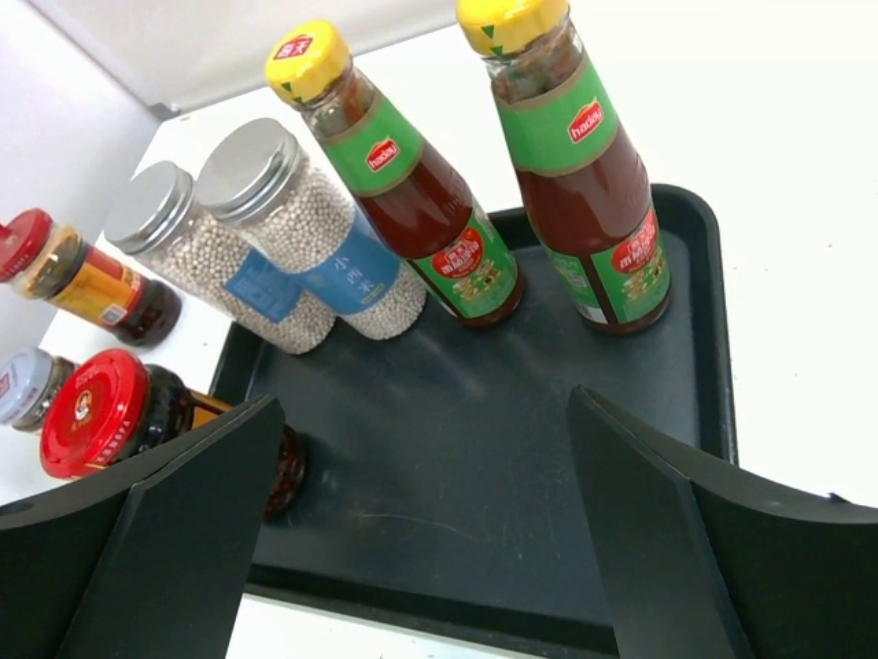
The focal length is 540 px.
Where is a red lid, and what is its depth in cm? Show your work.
Pixel: (92, 418)
Opposite edges: (59, 477), (128, 353)
Span in pixels = √((128 − 59)² + (477 − 353)²) = 142 px
Actual span ≈ 6.4 cm
Distance = focal length × actual span / span in pixels = 540 × 6.4 / 142 = 24.3 cm
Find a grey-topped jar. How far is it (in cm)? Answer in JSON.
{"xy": [157, 223], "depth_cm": 28.7}
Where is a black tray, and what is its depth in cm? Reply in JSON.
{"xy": [436, 518], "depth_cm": 29.7}
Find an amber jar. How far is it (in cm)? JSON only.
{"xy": [120, 405], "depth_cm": 24.8}
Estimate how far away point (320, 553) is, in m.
0.32
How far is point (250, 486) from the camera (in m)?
0.12
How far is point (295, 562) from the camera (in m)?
0.33
